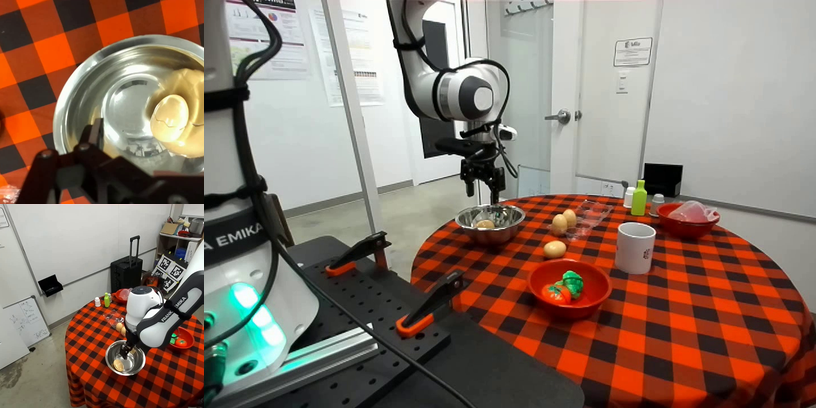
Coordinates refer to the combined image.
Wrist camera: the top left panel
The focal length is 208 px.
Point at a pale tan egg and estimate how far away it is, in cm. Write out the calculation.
Position in the image: (169, 117)
Edges: (158, 139), (181, 97)
Size in the image = √((181 − 158)² + (139 − 97)²) = 48 px
Physical size ≈ 6.5 cm
Distance from the camera = focal length × physical size / size in the image = 208 × 6.5 / 48 = 28.2 cm
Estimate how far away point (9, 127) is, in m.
0.290
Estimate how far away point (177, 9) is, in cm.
25.4
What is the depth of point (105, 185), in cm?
9.4
